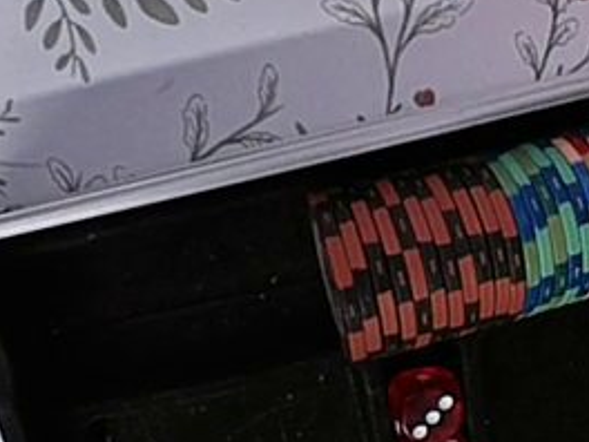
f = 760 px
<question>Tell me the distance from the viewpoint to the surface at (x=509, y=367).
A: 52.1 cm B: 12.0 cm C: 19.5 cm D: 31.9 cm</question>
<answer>C</answer>
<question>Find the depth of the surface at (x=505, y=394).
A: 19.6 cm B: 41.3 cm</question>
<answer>A</answer>
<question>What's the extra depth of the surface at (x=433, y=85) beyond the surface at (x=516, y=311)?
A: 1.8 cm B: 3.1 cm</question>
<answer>B</answer>
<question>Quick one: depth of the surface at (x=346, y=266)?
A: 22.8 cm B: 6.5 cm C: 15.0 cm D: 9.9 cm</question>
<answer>C</answer>
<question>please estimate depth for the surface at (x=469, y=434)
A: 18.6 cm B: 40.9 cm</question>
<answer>A</answer>
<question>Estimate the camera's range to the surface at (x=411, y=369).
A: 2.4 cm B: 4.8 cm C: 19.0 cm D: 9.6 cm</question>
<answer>C</answer>
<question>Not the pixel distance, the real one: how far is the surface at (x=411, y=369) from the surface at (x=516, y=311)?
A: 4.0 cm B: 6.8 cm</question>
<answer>A</answer>
